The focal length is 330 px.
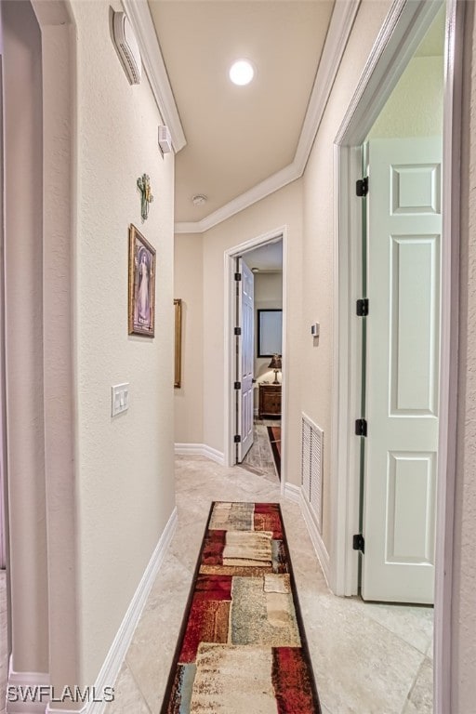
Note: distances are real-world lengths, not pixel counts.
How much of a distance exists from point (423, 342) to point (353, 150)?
1.00 m

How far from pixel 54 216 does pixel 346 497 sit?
170 cm

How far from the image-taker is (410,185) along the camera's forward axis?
1.53 meters

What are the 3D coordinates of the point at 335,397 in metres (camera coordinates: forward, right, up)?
(1.65, 0.49, -0.20)

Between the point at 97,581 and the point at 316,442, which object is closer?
the point at 97,581

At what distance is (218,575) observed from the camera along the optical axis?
1800mm

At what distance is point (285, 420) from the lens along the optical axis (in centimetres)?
289

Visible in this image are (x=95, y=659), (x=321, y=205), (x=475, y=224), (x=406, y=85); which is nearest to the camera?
(x=475, y=224)

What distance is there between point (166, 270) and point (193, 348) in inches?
74.3

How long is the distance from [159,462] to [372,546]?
1.21 metres

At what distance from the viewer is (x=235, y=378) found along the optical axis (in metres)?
3.62

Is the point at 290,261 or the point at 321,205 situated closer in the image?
the point at 321,205

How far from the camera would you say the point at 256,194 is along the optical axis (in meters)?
3.10

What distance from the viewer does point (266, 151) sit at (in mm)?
2514

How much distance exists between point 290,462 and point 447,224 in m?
2.43

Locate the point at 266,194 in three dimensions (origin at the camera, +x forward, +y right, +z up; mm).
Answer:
(3035, 263, 1505)

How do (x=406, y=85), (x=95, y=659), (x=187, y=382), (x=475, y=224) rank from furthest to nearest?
(x=187, y=382)
(x=406, y=85)
(x=95, y=659)
(x=475, y=224)

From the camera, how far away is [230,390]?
11.6ft

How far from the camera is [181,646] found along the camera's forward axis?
1348 mm

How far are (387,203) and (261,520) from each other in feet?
7.19

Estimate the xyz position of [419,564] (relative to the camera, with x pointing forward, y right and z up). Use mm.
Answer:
(1584, 880, -1006)

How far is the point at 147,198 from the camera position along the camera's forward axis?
5.42 feet

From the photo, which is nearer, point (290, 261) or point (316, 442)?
point (316, 442)
